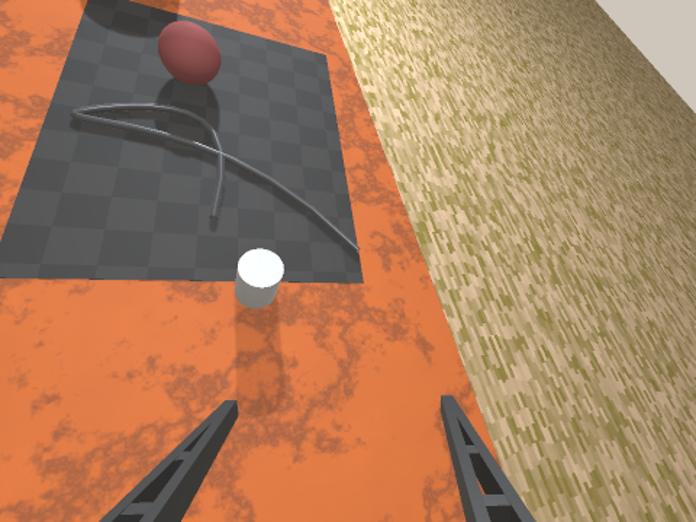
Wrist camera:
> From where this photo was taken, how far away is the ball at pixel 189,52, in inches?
14.5 inches
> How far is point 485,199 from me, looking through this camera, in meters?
1.600 meters
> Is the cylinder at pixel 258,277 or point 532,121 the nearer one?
the cylinder at pixel 258,277
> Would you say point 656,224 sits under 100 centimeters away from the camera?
no
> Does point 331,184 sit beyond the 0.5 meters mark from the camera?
no
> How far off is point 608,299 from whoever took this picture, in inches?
60.1 inches
